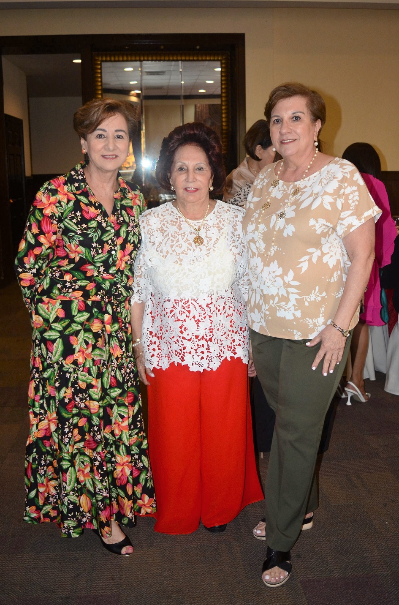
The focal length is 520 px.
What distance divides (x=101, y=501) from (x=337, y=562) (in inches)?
37.5

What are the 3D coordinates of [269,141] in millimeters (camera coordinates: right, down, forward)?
(404, -932, 3016)

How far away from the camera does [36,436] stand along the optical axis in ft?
6.67

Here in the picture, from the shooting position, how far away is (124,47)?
644 cm

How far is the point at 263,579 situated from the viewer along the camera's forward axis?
1.94m

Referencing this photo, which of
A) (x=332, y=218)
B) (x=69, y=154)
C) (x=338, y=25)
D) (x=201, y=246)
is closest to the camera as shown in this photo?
(x=332, y=218)

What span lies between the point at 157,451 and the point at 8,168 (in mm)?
6806

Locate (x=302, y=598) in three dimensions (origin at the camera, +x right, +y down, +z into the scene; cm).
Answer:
(36, 105, 186)

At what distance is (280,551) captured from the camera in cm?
196

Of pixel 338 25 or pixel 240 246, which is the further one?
pixel 338 25

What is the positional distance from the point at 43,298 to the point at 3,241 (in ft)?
19.7

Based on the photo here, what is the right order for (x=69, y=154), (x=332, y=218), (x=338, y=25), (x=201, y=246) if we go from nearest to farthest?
1. (x=332, y=218)
2. (x=201, y=246)
3. (x=338, y=25)
4. (x=69, y=154)

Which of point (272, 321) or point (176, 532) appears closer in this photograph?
point (272, 321)

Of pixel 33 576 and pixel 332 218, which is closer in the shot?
pixel 332 218

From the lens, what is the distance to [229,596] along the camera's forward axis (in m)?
1.88

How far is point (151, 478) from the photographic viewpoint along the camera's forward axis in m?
2.20

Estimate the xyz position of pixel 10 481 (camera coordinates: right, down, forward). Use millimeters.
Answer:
(-974, 920, 2709)

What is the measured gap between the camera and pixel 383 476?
265 cm

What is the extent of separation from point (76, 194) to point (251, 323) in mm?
807

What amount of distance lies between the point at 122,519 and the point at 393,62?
6464 millimetres

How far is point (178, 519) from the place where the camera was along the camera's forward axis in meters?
2.23

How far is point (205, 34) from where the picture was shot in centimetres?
629

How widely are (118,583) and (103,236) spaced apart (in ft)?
4.22
